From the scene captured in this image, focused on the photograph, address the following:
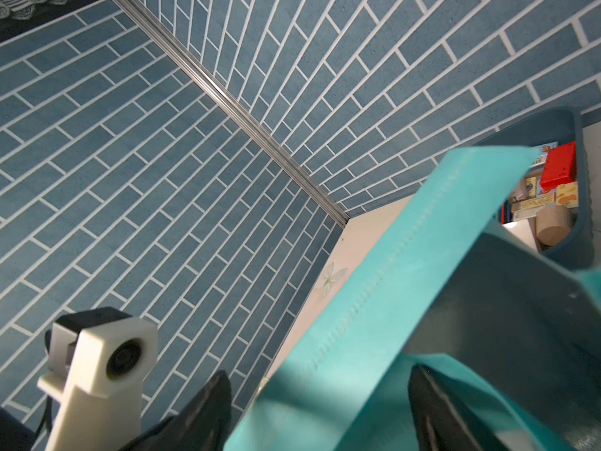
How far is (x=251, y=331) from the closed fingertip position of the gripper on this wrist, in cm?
64.8

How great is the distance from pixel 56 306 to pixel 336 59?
2.363 ft

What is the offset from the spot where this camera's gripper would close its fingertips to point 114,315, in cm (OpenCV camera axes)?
(-11.8, -0.3, 6.4)

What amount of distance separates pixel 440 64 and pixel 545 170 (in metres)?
0.226

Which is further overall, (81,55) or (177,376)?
(81,55)

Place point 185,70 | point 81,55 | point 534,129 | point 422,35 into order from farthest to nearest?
point 185,70 → point 81,55 → point 422,35 → point 534,129

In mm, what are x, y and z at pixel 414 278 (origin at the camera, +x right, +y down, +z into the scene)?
(38, 16, 81)

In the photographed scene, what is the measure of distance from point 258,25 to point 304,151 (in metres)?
0.302

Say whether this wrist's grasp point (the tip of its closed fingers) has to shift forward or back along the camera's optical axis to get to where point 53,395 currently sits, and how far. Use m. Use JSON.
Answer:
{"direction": "forward", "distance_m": 0.059}

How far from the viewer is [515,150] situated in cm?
7.6

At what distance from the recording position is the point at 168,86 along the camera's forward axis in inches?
28.46

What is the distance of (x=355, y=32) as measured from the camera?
454 mm

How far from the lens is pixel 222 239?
0.704 metres

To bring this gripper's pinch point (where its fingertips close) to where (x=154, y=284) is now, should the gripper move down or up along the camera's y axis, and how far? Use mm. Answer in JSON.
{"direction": "down", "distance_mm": 76}

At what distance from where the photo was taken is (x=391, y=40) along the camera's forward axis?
0.431 m

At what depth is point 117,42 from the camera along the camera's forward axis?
686 millimetres

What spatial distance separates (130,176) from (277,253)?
411mm

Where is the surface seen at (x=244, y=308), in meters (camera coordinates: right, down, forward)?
(-0.150, 0.212, 0.694)

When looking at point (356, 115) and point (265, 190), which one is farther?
point (265, 190)

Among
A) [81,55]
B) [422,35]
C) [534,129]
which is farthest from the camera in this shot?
[81,55]

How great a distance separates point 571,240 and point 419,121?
0.358m

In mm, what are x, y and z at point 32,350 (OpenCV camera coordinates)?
(-504, 220, 501)

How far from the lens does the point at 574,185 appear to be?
0.274 metres

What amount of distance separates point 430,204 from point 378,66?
479 millimetres

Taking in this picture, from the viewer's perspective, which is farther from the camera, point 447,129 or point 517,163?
point 447,129

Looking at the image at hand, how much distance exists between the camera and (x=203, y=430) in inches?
3.03

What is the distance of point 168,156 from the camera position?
0.685 m
